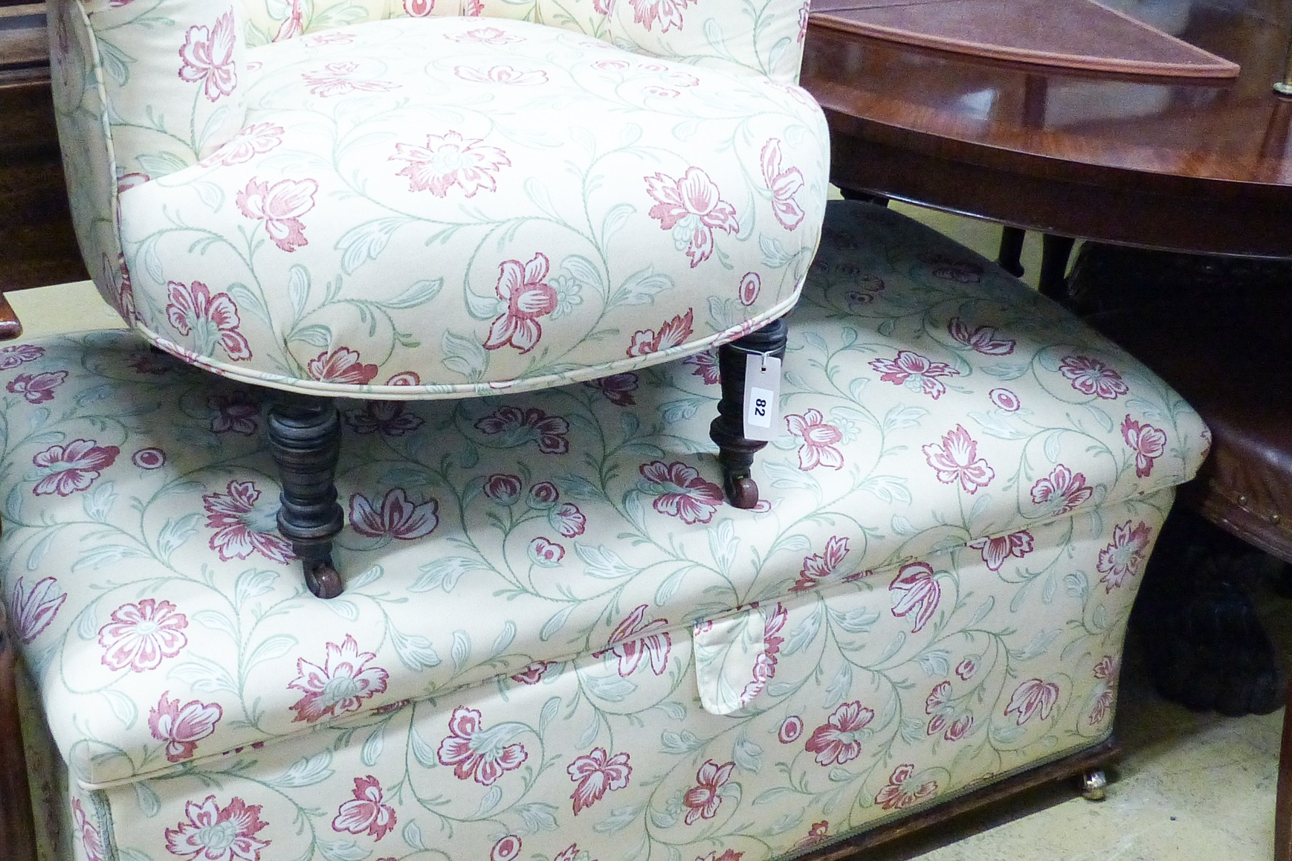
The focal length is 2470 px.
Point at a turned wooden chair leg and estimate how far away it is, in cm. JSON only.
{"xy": [308, 485], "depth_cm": 197.5}
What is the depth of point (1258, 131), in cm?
222.3
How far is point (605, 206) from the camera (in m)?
1.920
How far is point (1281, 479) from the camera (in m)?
2.314
